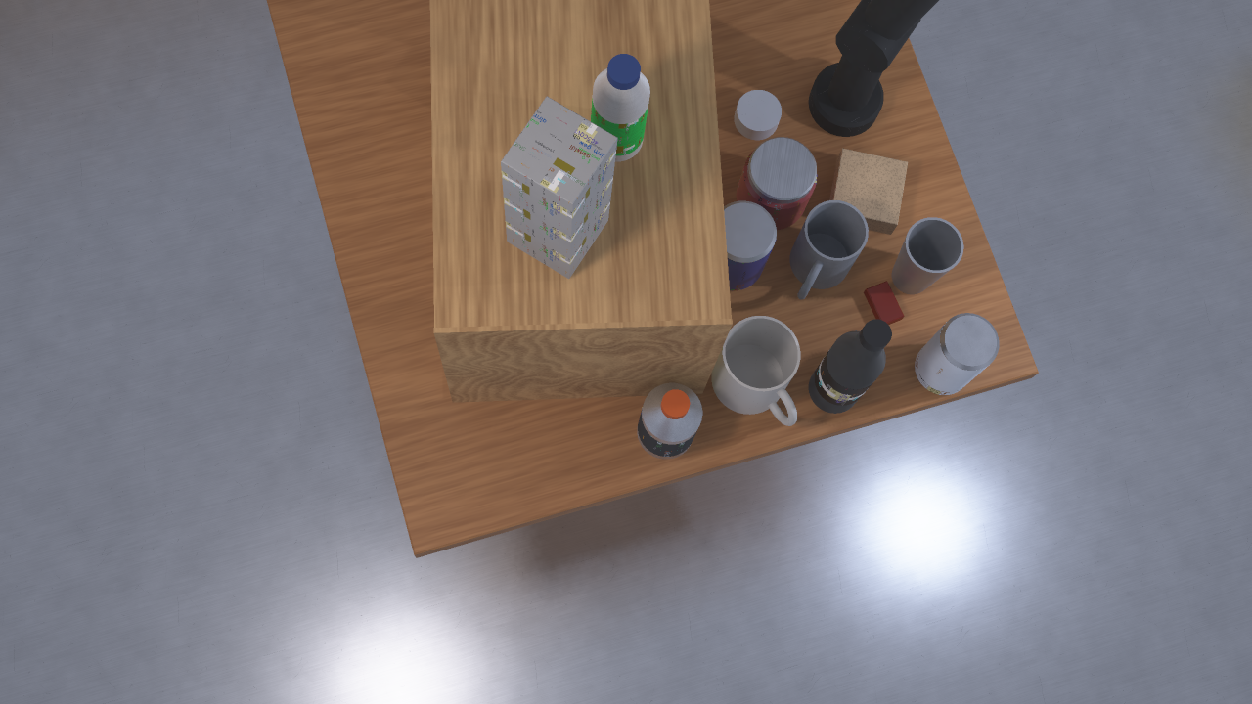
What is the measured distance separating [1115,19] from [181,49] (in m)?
1.626

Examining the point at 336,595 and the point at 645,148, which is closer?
the point at 645,148

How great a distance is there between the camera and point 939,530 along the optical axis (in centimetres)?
228.6

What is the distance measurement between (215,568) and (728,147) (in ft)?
3.461

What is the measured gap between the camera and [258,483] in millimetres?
2249

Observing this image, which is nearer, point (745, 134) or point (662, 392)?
point (662, 392)

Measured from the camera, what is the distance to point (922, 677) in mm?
2223

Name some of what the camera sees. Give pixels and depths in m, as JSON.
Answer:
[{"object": "jar", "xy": [779, 179], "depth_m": 1.649}, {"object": "box", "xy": [558, 186], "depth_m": 1.216}]

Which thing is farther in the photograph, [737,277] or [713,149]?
[737,277]

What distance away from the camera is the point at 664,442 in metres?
1.568

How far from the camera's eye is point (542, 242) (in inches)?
53.12

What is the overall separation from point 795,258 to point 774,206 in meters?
0.072

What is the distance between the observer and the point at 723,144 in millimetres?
1761

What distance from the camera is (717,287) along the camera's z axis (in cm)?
141.1

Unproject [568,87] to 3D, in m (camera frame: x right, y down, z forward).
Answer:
(-0.058, -0.268, 1.460)

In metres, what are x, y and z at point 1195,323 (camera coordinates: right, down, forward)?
(0.951, -0.048, 2.403)

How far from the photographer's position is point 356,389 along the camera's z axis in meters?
2.297

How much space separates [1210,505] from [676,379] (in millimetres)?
1159
